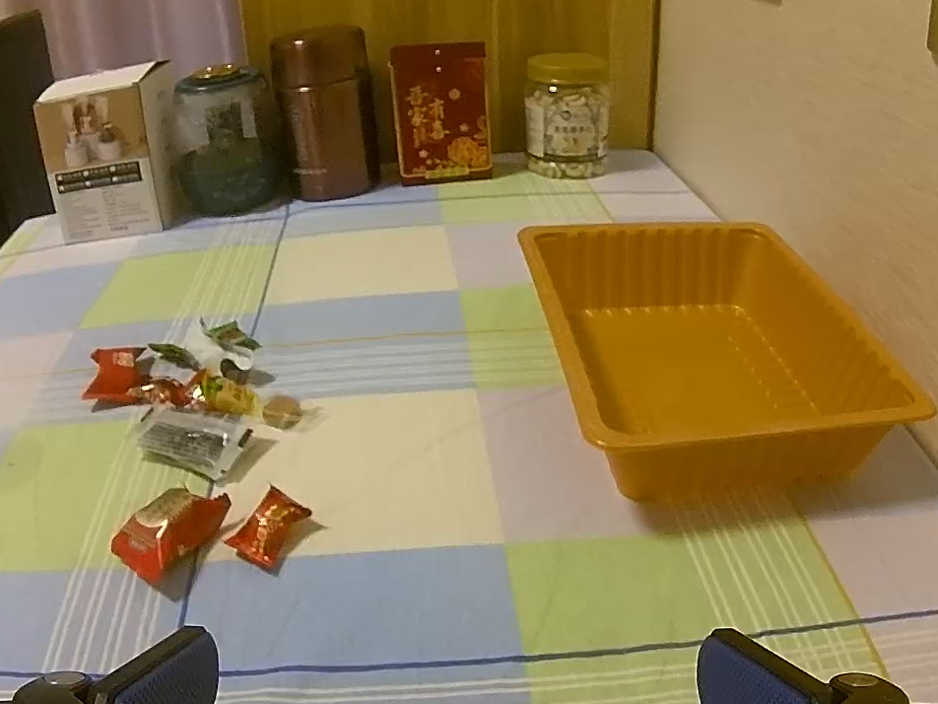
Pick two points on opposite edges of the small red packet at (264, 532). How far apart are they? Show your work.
Real size ≈ 4.3 cm
Edges: (247, 559), (288, 496)
Size in the image = √((288 − 247)² + (559 − 496)²) = 75 px
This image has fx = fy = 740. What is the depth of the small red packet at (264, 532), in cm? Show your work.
Depth = focal length × real size / size in the image = 740 × 4.3 / 75 = 42.4 cm
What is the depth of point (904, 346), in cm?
45.0
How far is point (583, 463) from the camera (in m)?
0.444
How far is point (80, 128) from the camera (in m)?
0.682
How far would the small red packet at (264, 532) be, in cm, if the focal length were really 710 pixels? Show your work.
Depth = focal length × real size / size in the image = 710 × 4.3 / 75 = 40.7 cm
